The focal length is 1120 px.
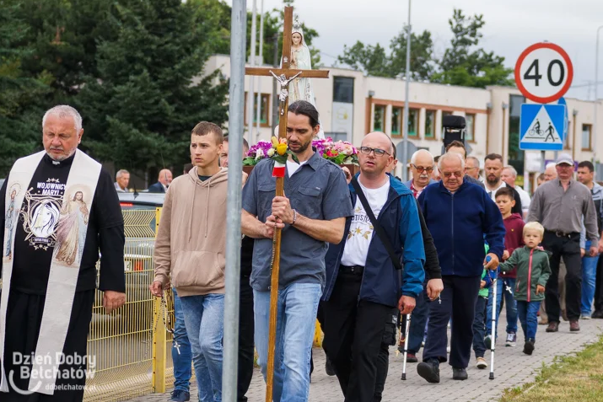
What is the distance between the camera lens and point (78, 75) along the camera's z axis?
5342 centimetres

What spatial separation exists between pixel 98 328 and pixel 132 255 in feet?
2.80

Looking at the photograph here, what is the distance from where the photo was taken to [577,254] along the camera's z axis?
15095 mm

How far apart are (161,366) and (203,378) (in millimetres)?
1914

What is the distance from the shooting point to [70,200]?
6.40 meters

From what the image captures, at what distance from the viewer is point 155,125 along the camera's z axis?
160 ft

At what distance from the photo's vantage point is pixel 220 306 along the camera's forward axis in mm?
7326

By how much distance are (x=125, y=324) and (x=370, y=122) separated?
5968 centimetres

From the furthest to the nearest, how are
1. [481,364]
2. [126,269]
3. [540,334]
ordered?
[540,334]
[481,364]
[126,269]

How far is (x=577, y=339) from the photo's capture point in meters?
14.0

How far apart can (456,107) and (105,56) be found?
32.7 m

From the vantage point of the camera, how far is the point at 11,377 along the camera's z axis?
6.32m

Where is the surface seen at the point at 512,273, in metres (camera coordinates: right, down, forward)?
(2.47, 0.85, 13.19)

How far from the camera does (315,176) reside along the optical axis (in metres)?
6.92

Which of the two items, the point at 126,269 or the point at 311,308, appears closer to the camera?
the point at 311,308

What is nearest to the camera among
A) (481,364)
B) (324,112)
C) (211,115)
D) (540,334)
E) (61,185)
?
(61,185)

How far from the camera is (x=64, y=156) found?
645cm

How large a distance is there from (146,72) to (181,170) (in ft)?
19.7

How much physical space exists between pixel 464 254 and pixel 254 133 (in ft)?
157

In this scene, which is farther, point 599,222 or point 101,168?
point 599,222

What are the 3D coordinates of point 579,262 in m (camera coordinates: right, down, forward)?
(3.74, 0.83, 15.09)

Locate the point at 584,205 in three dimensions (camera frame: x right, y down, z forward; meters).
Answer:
(3.84, 0.06, 15.26)

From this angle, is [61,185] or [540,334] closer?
[61,185]
